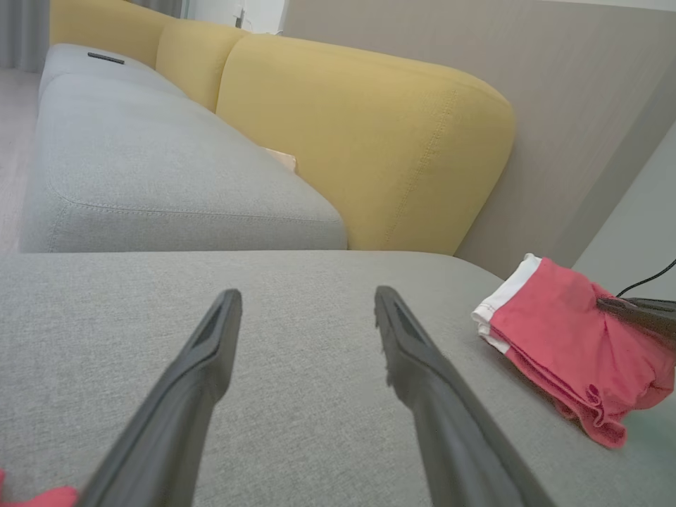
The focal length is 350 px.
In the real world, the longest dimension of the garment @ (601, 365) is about 174 mm.
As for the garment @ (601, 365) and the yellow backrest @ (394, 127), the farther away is the yellow backrest.
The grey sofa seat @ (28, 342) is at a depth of 198 mm.
